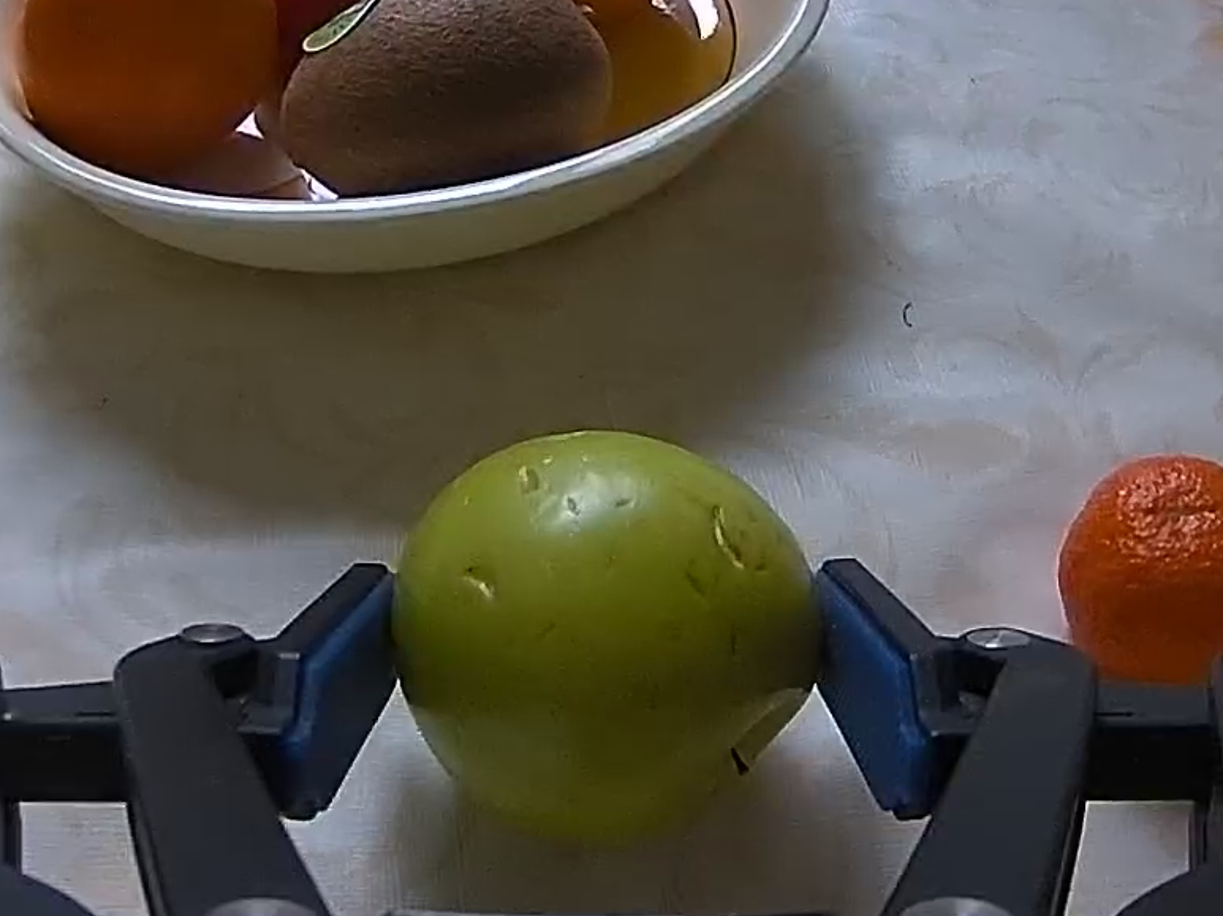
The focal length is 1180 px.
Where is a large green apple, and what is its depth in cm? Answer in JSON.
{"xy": [603, 625], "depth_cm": 12.0}
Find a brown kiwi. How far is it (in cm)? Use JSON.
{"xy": [450, 71], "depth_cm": 20.5}
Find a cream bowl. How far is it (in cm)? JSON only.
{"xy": [527, 212], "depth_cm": 19.9}
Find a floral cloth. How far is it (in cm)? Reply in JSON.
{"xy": [1003, 198], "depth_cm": 24.4}
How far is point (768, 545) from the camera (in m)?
0.131
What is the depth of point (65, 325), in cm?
21.3
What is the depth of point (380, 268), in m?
0.207
